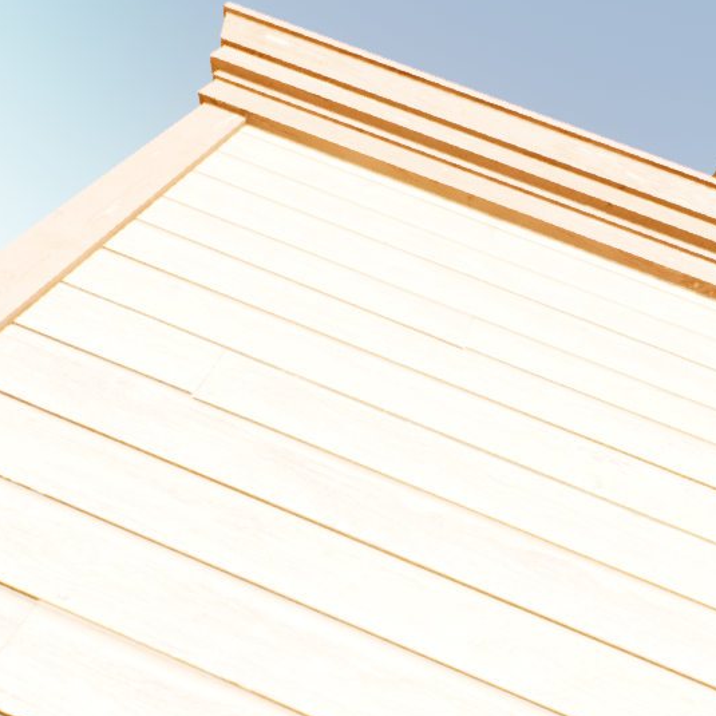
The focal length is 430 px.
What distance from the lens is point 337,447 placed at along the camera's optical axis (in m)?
1.08

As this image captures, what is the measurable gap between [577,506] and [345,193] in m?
1.33

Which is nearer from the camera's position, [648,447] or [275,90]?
[648,447]

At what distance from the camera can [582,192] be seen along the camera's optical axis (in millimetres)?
1718

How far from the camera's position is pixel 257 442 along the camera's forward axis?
3.47 feet

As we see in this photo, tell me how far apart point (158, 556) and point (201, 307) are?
0.68 meters

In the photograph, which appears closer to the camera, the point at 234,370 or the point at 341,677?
the point at 341,677

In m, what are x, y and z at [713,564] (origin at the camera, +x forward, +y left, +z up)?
(1.01, -0.91, -0.52)

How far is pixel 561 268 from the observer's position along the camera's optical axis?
1.60 meters

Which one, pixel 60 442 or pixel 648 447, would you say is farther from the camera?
pixel 648 447

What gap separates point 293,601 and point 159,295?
0.91 metres

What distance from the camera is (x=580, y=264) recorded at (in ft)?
5.34

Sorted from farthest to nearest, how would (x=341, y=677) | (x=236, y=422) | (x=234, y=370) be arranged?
(x=234, y=370)
(x=236, y=422)
(x=341, y=677)

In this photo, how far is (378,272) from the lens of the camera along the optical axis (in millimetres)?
1455

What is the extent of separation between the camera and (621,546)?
3.32 feet

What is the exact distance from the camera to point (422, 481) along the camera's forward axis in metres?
1.05

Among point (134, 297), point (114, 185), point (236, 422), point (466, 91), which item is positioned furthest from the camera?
point (466, 91)

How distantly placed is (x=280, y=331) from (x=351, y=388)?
10.8 inches

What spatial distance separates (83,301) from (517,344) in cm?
128

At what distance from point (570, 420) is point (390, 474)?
22.6 inches

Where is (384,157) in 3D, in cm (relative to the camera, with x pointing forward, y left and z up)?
(176, -11, 80)

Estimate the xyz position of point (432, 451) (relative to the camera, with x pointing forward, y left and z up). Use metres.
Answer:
(1.10, -0.20, -0.25)

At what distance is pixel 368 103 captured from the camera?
1870 millimetres
